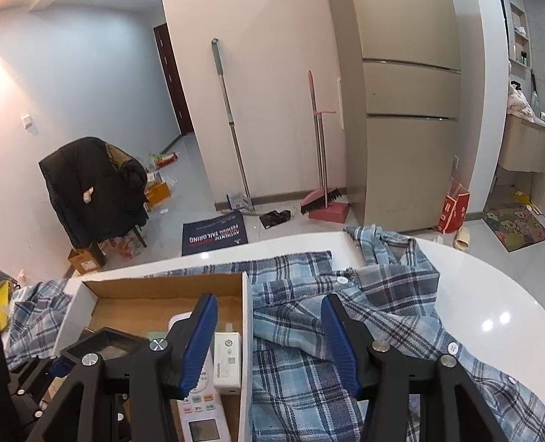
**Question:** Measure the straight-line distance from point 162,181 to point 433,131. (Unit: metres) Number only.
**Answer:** 2.188

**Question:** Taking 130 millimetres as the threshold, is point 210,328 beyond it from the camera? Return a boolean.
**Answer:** false

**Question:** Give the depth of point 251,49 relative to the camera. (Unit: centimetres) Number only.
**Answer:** 114.6

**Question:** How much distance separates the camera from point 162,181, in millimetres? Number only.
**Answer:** 2142

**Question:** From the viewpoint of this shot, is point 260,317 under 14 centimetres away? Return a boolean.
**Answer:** false

